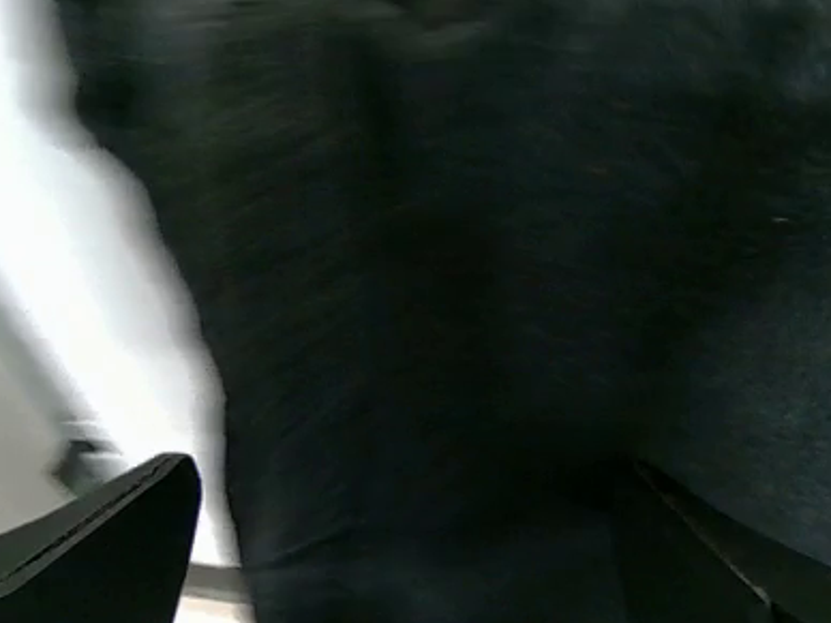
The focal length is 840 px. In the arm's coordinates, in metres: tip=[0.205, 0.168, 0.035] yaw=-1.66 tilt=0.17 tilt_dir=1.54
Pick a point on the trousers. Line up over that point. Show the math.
Trousers: pixel (467, 394)
Where the gripper would land: (410, 472)
Offset right in the picture: about 0.009 m
Offset up in the picture: about 0.021 m
Picture right, in the arm's axes = (cos(yaw), sin(yaw)) = (cos(-1.66), sin(-1.66)) = (-0.089, -0.996)
Picture up, in the arm's axes = (-sin(yaw), cos(yaw)) = (0.996, -0.089)
Move = offset right * picture right + offset up * picture up = 0.009 * (-0.089, -0.996) + 0.021 * (0.996, -0.089) = (0.020, -0.011) m
Target = tip + move = (0.205, 0.168) + (0.020, -0.011) = (0.225, 0.157) m
Distance to move = sqrt(0.020^2 + (-0.011)^2) = 0.023 m
Lined up to begin with (within 0.02 m)? 0.023 >= 0.02, so no
